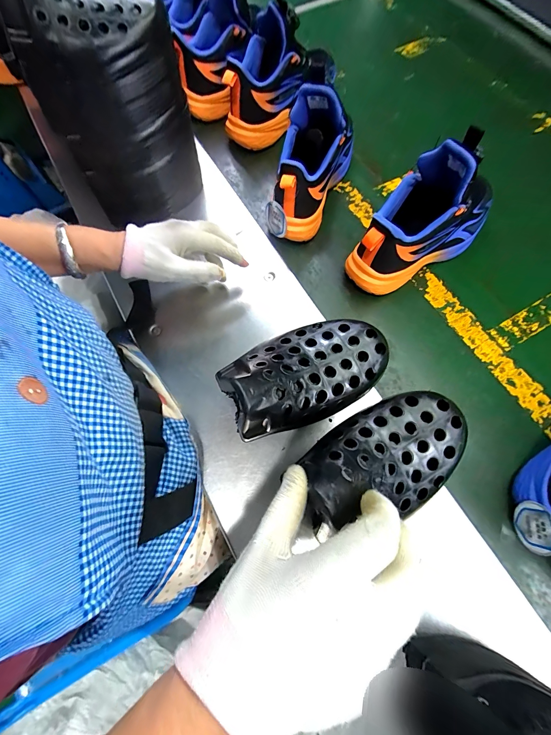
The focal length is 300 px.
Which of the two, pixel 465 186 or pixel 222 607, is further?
pixel 465 186

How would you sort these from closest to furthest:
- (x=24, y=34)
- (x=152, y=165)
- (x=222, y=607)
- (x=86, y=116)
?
(x=222, y=607) → (x=24, y=34) → (x=86, y=116) → (x=152, y=165)

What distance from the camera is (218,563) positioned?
1.211ft

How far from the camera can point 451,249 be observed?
1.461 ft

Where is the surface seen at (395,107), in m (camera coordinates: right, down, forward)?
(0.247, -0.535, 0.620)

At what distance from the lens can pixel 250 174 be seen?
0.543 metres

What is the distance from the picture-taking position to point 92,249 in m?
0.317

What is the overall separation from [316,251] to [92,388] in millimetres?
377

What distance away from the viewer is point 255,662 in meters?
0.134

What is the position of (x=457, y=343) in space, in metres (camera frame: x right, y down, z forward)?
(0.258, -0.034, 0.426)

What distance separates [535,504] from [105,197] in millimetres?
639

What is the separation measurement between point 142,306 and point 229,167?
320 millimetres

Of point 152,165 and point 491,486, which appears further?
point 152,165

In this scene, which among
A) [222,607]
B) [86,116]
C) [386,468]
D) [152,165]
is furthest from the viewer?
[152,165]

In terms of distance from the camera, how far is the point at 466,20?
2.498ft

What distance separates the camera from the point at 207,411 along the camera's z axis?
371 millimetres

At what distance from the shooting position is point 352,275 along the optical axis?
0.427m

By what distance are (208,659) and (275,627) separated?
3.5 cm

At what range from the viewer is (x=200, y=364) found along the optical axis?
38.9 centimetres

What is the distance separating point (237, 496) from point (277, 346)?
18.6cm

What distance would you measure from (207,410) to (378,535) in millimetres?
259

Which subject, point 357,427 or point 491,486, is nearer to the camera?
point 357,427

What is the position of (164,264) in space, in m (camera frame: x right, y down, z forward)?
(-0.121, -0.112, 0.329)
